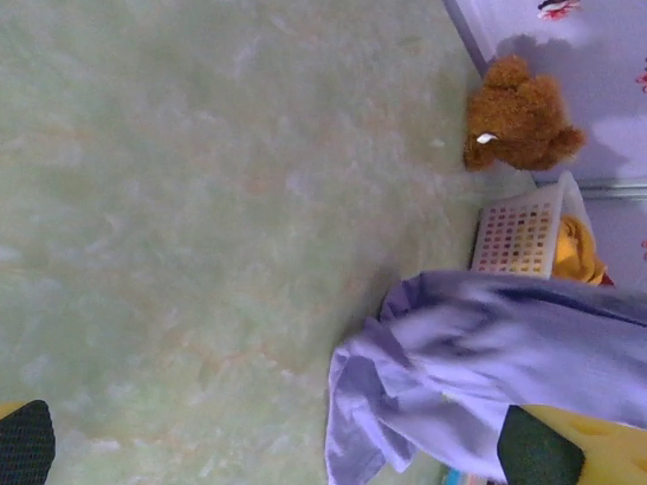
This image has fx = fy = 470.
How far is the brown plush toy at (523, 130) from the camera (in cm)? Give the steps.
Physical span ≈ 13.9 cm
Edges: (523, 59), (524, 169)
Span in pixels = √((524 − 523)² + (169 − 59)²) = 110 px
Depth = focal length × physical span / span in pixels = 470 × 13.9 / 110 = 59.4 cm
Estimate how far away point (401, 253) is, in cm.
49.1
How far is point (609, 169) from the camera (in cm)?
80.1
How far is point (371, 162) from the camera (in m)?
0.439
